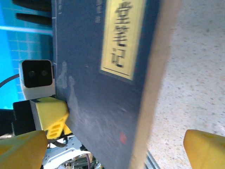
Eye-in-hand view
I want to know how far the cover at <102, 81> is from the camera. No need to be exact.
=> 10 centimetres
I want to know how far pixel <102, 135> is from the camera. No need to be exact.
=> 11 centimetres
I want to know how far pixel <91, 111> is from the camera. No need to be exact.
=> 12 centimetres
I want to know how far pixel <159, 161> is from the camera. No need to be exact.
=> 32 centimetres
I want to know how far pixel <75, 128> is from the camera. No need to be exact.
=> 15 centimetres
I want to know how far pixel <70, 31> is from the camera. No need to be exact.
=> 13 centimetres
